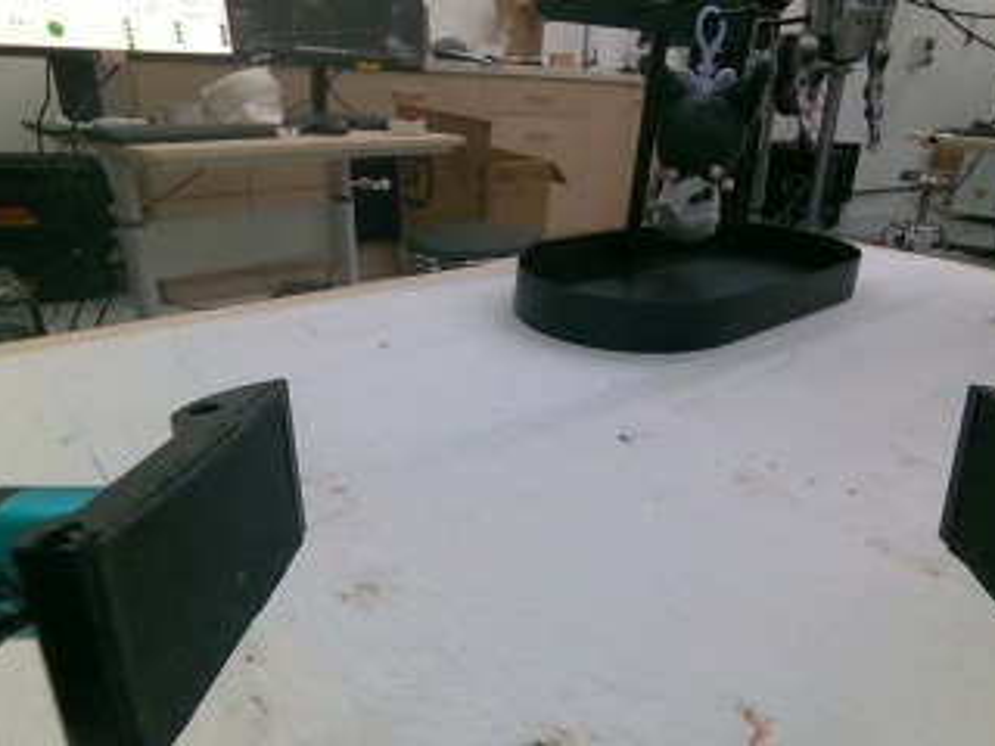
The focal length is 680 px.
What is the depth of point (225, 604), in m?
0.075
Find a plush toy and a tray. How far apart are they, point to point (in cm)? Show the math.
Plush toy: at (710, 107), depth ≈ 47.1 cm
Tray: at (583, 303), depth ≈ 37.0 cm
Gap in the image plane ≈ 17.5 cm
Depth gap = 47.1 − 37.0 = 10.1 cm
Total distance = √(gap in the image plane² + depth gap²) = √(17.5² + 10.1²) = 20.2 cm
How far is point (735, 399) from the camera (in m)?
0.322
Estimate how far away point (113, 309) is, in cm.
220.3
